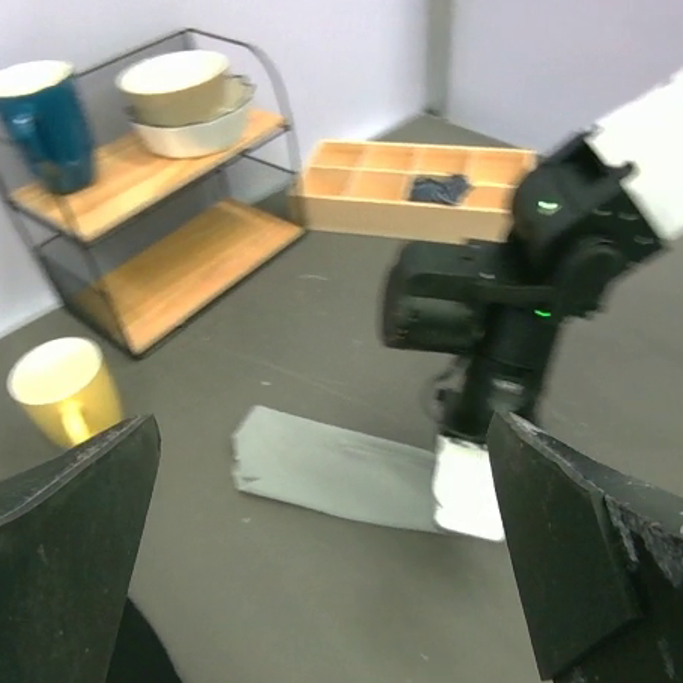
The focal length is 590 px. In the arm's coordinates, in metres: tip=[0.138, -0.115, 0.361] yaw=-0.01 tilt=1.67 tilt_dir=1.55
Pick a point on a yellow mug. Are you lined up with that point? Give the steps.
Yellow mug: pixel (62, 382)
Where the gripper would land if lowered vertically: below the picture
Error right in the picture: about -0.266 m
Error up in the picture: about 0.264 m
Picture right, in the arm's axes = (cos(yaw), sin(yaw)) = (cos(-0.01), sin(-0.01)) = (1.000, -0.010)
Picture up, in the arm's axes = (-sin(yaw), cos(yaw)) = (0.010, 1.000)
Move = error right * picture right + error up * picture up = -0.266 * (1.000, -0.010) + 0.264 * (0.010, 1.000) = (-0.263, 0.267) m
Target = tip + move = (0.138, -0.115) + (-0.263, 0.267) = (-0.125, 0.152) m
Distance to move = sqrt((-0.263)^2 + 0.267^2) = 0.375 m
Lined up (within 0.02 m)? 0.375 >= 0.02, so no
